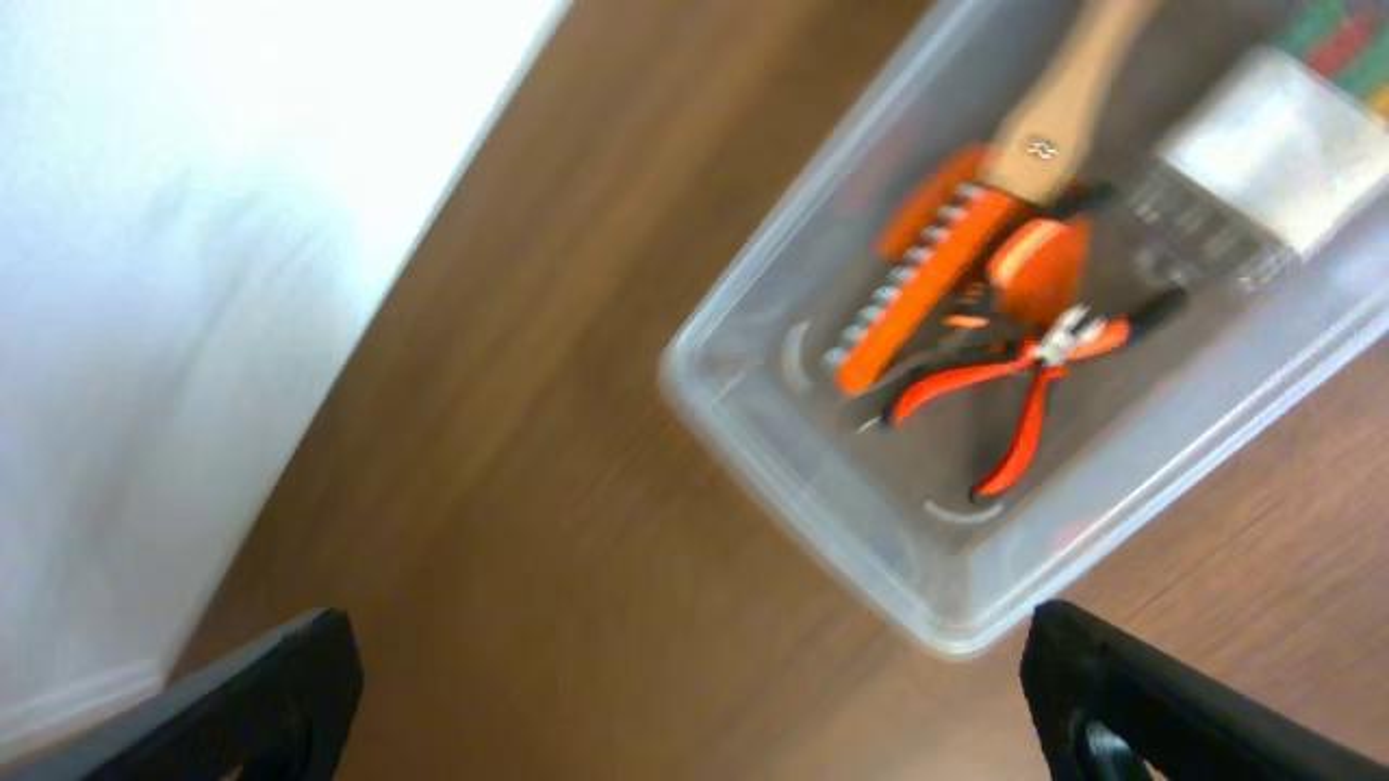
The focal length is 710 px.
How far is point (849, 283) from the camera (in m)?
0.391
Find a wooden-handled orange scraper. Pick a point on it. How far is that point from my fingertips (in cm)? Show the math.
Where the fingertips would meet: pixel (690, 642), depth ≈ 9.5 cm
Wooden-handled orange scraper: pixel (1001, 181), depth ≈ 34.4 cm
Forward = object depth - fingertip depth = 34.4 - 9.5 = 24.9 cm
Right of the fingertips ≈ 15.0 cm
Down from the fingertips ≈ -13.8 cm
Straight-line distance = sqrt(forward^2 + right^2 + down^2) = sqrt(24.9^2 + 15.0^2 + (-13.8)^2) = 32.2 cm
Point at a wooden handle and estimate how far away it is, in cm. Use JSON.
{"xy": [1049, 126], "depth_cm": 33.3}
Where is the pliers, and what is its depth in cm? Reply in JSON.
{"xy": [1088, 335], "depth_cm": 33.2}
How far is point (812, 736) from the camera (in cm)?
41.9
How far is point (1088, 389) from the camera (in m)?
0.350
